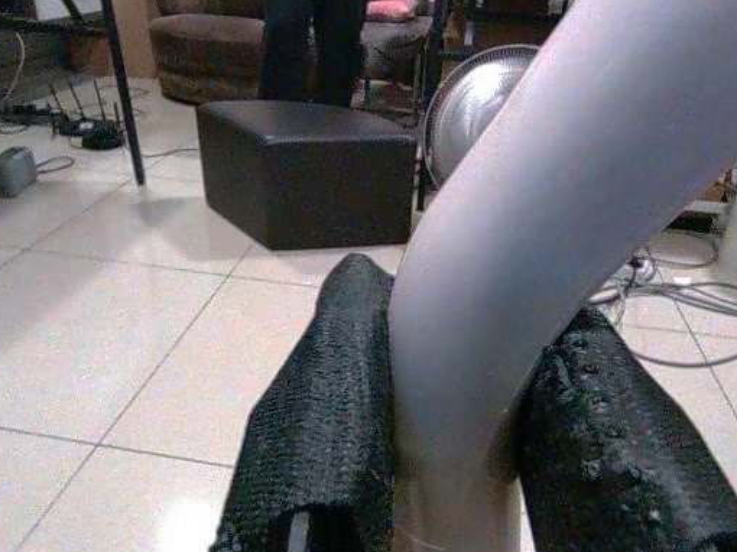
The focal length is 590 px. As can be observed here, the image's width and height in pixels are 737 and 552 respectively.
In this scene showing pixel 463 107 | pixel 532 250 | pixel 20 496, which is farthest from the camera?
pixel 463 107

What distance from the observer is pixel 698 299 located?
4.191ft

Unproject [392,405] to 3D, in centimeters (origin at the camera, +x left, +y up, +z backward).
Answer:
(-0.3, -1.5, -7.0)

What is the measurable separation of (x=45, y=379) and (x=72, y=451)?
18.9 cm

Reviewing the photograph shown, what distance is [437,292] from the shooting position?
2.74 inches

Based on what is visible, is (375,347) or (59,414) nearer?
(375,347)

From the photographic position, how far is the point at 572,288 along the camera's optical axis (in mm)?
65

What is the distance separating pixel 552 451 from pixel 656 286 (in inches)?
55.81

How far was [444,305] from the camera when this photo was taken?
69 millimetres

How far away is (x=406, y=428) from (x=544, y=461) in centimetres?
1.9

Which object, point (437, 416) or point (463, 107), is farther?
point (463, 107)

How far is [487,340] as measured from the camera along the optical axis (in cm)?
6.7

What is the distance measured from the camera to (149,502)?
0.82 m

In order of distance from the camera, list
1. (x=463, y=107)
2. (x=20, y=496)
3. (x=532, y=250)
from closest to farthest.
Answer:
(x=532, y=250) → (x=20, y=496) → (x=463, y=107)

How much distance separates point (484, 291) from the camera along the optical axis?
0.214 feet

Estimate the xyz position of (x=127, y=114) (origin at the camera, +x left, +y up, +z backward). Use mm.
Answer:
(665, 448, -1626)

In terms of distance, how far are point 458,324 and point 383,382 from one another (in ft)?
0.04

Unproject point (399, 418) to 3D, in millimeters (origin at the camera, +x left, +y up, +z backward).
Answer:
(-4, -18, -77)

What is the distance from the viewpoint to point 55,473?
2.814 feet

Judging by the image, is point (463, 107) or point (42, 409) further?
point (463, 107)

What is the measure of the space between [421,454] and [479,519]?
1.3 cm

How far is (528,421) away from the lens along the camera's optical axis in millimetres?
70

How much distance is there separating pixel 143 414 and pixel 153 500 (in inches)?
6.76
